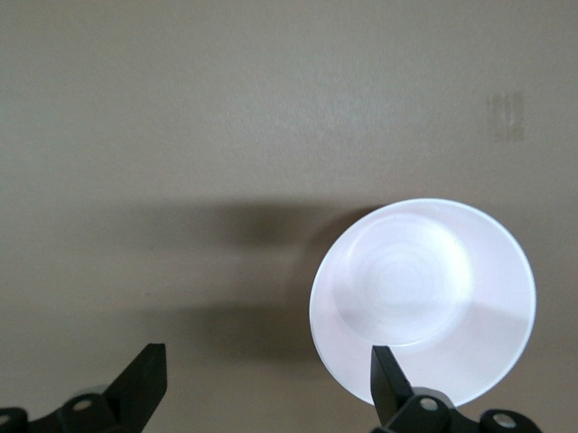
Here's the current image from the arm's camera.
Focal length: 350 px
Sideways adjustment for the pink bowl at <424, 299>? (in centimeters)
right by 9.6

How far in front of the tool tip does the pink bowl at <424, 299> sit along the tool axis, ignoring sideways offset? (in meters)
0.063

